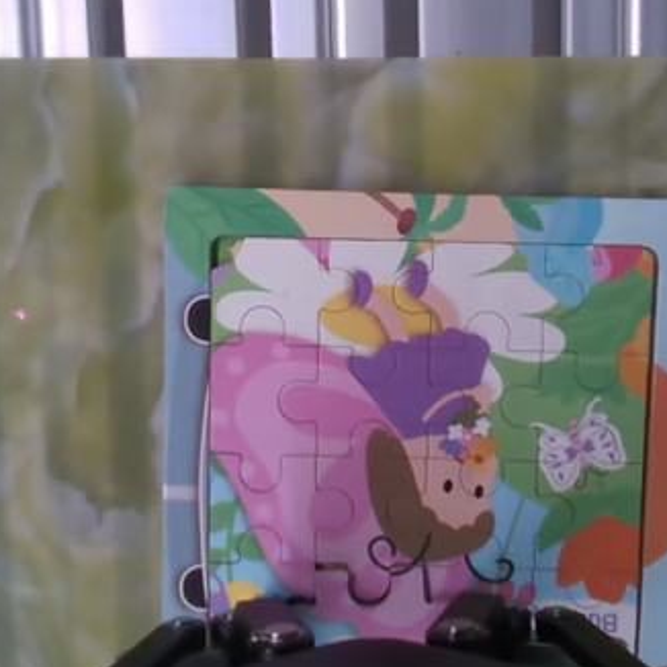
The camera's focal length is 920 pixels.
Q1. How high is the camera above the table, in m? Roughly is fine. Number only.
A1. 0.26

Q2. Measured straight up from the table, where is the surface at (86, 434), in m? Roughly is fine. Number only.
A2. 0.00

